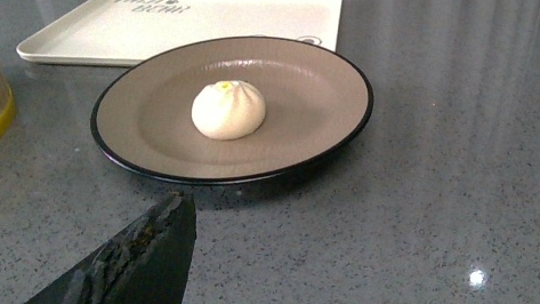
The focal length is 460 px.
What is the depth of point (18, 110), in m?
0.43
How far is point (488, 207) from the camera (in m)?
0.33
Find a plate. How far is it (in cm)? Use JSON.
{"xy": [311, 108], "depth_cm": 39.4}
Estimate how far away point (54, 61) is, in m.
0.51
